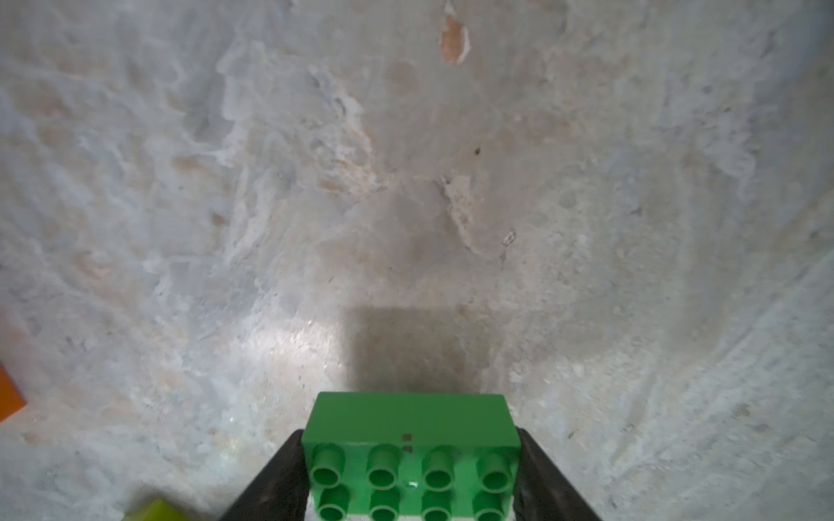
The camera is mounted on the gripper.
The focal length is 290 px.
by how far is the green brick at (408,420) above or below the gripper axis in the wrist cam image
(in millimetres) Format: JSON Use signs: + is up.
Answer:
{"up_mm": 14}
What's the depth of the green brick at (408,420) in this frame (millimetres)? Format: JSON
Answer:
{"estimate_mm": 86}
